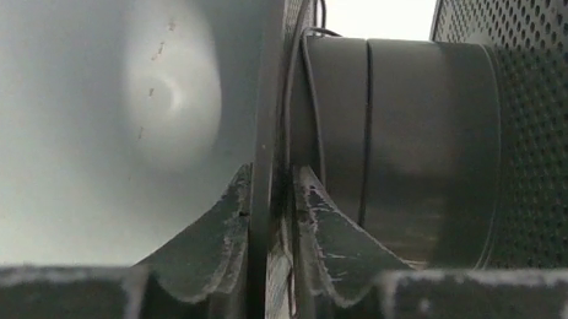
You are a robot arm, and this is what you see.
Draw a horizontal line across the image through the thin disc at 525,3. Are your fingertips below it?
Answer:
yes
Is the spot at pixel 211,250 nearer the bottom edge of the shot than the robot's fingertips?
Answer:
yes
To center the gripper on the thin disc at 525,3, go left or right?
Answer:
right
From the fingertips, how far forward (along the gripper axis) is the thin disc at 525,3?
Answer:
about 4.0 cm
